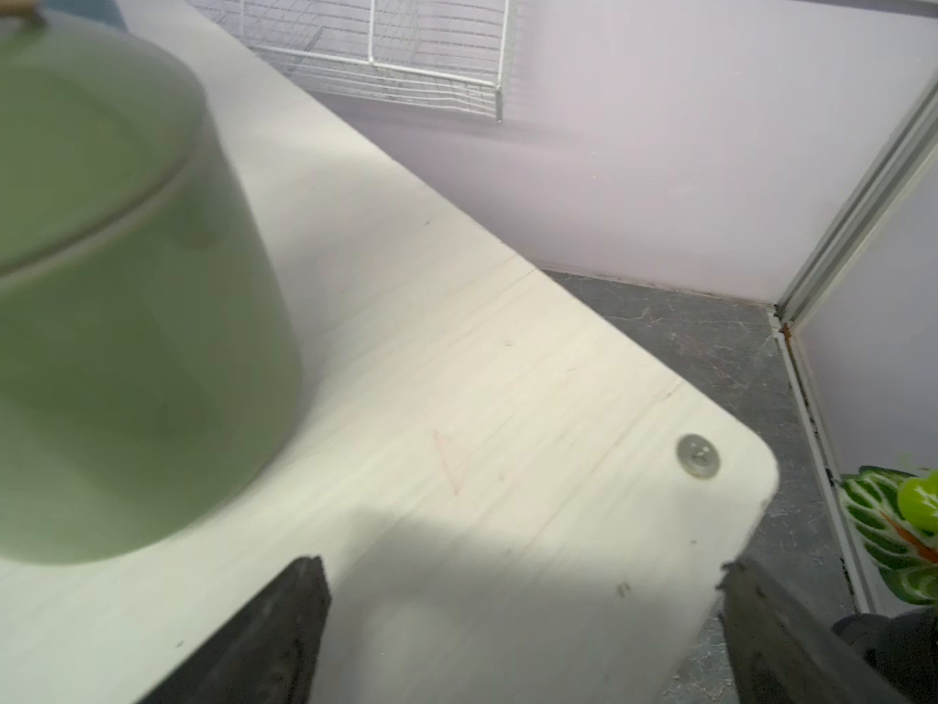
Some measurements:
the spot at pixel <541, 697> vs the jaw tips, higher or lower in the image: Lower.
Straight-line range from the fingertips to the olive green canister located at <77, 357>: 8.5 centimeters.
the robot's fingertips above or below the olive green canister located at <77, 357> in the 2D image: Below.
